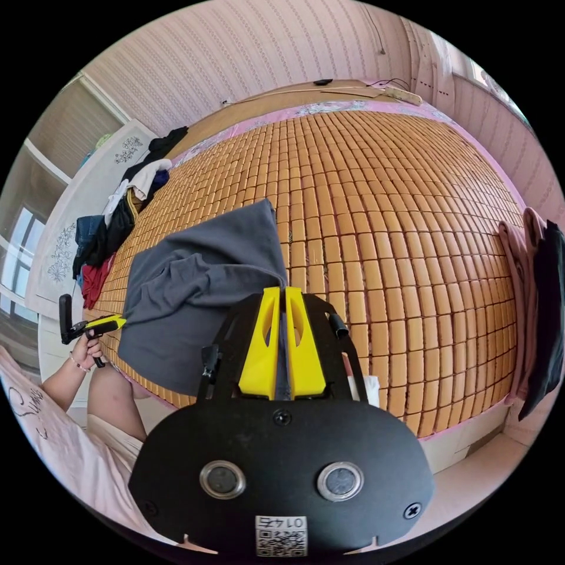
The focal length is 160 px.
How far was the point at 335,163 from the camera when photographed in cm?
24.3

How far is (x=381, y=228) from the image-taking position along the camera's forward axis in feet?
0.605

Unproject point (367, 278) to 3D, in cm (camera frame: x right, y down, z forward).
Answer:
(9.8, -1.0, 17.4)

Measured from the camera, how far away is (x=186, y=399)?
190 mm

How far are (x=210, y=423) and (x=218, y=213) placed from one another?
12.85 inches

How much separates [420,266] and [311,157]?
0.280m

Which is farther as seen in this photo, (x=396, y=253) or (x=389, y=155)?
(x=389, y=155)

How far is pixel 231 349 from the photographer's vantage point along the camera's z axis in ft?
0.234

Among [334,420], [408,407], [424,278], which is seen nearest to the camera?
[334,420]

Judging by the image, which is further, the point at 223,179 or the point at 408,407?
the point at 223,179

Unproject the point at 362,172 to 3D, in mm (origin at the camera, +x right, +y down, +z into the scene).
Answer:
(138, -195, 222)

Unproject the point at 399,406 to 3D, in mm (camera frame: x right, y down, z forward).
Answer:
(126, 127, 120)

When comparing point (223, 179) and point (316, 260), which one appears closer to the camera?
point (316, 260)

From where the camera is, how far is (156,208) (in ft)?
1.354

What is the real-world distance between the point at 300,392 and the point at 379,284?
0.158 m

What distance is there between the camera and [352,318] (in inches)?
6.55

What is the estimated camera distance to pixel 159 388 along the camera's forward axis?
20.9 cm

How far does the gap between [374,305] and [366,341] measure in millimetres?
39

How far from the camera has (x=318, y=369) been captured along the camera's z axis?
0.207ft

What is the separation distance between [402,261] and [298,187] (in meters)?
0.199

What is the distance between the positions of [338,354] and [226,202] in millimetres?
330

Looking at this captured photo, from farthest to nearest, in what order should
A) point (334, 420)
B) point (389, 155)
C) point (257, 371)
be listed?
point (389, 155)
point (257, 371)
point (334, 420)

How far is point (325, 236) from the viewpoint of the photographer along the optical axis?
0.205 meters
